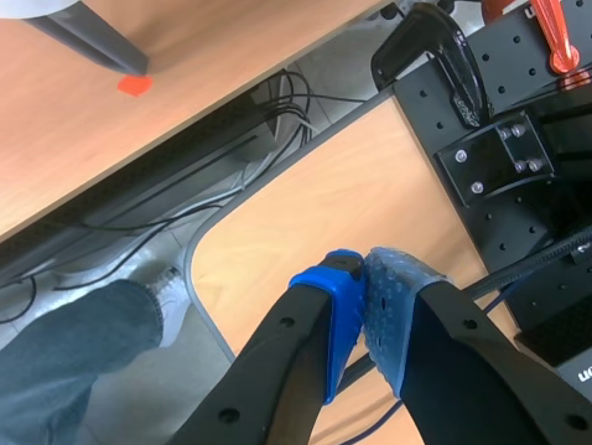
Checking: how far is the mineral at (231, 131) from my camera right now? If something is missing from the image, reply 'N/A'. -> N/A
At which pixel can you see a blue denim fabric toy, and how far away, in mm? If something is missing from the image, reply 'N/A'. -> N/A
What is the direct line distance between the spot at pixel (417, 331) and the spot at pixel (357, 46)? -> Around 1105 mm
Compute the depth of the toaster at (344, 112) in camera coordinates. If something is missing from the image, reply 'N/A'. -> N/A
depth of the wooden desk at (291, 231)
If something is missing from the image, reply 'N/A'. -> Around 433 mm
